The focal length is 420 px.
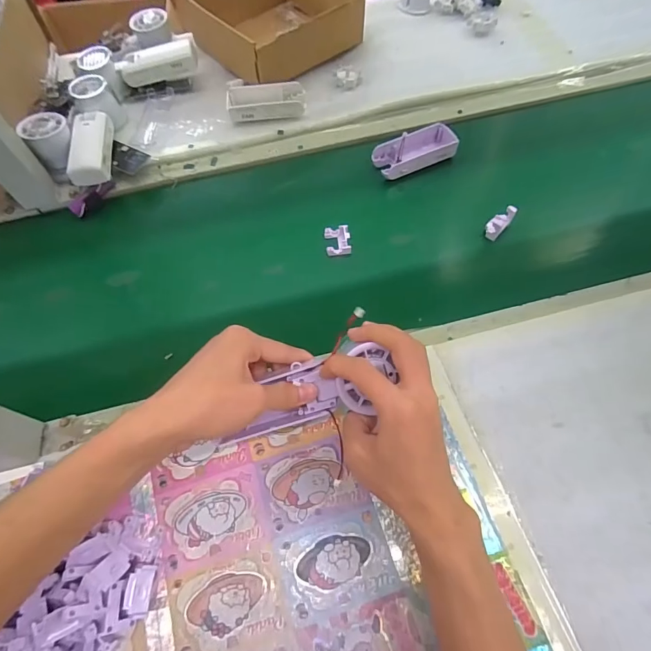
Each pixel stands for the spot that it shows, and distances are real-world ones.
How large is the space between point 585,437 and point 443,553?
198mm

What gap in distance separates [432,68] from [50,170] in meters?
0.572

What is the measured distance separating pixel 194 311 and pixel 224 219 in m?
0.131

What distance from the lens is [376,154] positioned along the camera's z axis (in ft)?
1.833

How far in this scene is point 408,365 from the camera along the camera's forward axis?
30.0 centimetres

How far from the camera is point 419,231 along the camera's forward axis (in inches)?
20.50

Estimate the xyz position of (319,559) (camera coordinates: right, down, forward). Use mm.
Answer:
(-5, 194, 347)

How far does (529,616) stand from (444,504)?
0.137m

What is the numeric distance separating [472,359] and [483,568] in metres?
0.196

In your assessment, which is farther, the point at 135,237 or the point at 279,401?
the point at 135,237

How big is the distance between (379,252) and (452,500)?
0.303m

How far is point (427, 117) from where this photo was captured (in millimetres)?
604

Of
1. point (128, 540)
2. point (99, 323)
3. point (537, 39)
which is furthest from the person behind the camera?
point (537, 39)

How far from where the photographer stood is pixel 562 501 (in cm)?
36.3

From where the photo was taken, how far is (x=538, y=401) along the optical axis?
0.401 m

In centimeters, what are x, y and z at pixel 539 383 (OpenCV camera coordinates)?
(20.9, 5.7, 40.8)

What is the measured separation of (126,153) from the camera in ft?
1.872

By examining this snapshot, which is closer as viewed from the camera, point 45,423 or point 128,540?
point 128,540

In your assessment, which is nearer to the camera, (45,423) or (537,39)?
(45,423)

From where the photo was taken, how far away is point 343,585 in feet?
1.108

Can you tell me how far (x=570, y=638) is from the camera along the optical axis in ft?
1.041

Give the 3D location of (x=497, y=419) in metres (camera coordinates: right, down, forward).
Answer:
(0.162, 0.088, 0.394)

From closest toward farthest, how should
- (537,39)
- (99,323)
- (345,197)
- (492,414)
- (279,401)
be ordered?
(279,401) → (492,414) → (99,323) → (345,197) → (537,39)
